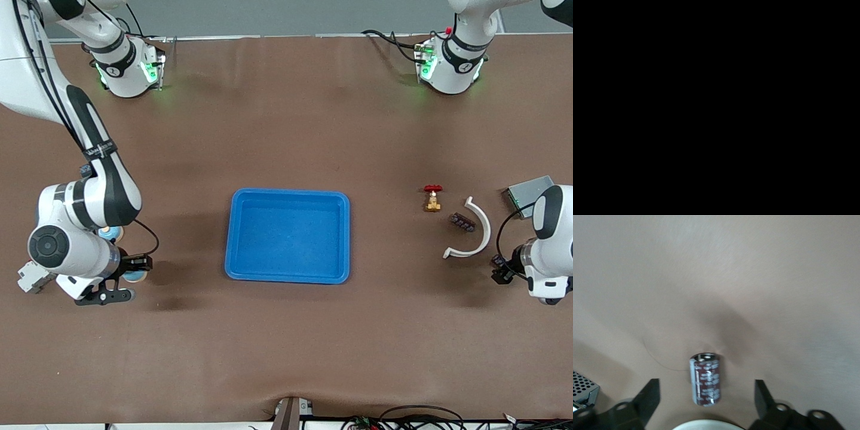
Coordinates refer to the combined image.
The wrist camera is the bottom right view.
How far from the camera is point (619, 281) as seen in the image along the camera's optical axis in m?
0.20

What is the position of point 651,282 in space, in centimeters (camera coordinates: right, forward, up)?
(-7.2, 18.8, 4.5)

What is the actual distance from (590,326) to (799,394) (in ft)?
0.84

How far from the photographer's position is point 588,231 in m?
0.19

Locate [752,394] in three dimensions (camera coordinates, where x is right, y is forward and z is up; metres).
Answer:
(0.038, 0.190, -0.077)

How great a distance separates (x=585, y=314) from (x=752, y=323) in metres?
0.20

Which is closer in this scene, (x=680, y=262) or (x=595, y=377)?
(x=680, y=262)

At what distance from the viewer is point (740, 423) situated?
20.0 centimetres

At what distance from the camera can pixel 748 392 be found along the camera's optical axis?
19.1cm

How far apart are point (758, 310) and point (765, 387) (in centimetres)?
7.3

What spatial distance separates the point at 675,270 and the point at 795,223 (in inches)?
4.76

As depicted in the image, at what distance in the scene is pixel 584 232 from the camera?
0.19 meters

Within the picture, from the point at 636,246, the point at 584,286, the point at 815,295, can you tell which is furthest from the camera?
the point at 584,286

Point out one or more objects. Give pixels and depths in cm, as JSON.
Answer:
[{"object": "dark red capacitor", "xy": [705, 385], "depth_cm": 16.9}]

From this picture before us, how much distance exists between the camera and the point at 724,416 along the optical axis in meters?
0.20

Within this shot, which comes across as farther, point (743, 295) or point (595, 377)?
point (595, 377)

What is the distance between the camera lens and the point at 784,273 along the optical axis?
0.529 feet

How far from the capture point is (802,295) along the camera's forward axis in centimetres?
16.2
